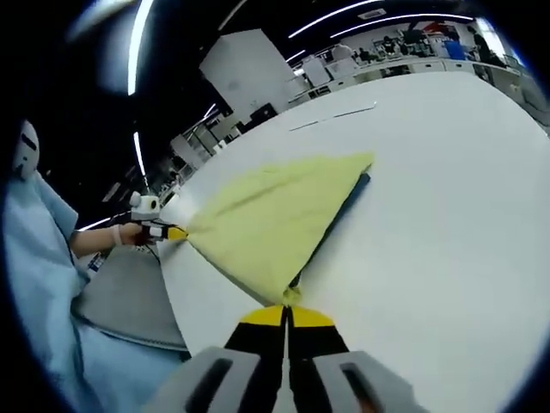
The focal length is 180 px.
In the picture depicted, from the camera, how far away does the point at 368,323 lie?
0.092 m

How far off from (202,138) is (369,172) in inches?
252.53

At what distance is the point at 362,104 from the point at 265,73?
118.01 inches

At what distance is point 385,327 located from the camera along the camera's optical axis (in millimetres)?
83

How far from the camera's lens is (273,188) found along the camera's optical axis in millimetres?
275

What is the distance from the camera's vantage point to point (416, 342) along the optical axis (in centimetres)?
6.4

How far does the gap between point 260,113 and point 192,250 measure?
2.850m

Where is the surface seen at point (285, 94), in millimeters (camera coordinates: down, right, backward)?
(-2174, 27, -2582)

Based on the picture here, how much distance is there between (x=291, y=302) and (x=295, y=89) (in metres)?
2.903

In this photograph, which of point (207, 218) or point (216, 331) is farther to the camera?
point (207, 218)

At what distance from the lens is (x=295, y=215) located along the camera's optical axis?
19.4 centimetres

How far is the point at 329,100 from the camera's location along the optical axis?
0.699 meters

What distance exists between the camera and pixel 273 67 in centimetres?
241.7

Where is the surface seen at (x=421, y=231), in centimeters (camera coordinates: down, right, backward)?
(0.9, 10.5, -11.0)

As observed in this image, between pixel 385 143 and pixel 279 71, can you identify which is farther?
pixel 279 71

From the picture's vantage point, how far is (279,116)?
3.590 feet

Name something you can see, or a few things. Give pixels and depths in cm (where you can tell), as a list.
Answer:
- template [345,201]: 18.2 cm
- garment [275,215]: 21.7 cm
- light blue sleeve [58,209]

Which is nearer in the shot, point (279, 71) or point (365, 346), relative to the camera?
point (365, 346)
